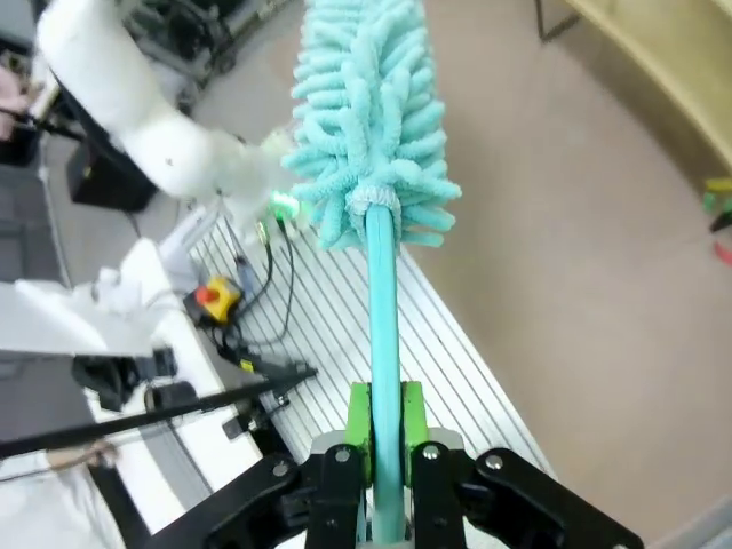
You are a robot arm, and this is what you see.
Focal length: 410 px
distance from camera to point column 655, row 352?
A. 25.2 cm
B. 47.6 cm
Answer: B
What's the depth of point column 602, row 50 in this frame?
A. 95.5 cm
B. 181.3 cm
C. 344.3 cm
D. 50.3 cm
Answer: D
Judging from the image, how far is point column 52, row 317 from point column 55, row 389?
A. 270.9 cm
B. 148.7 cm
Answer: A
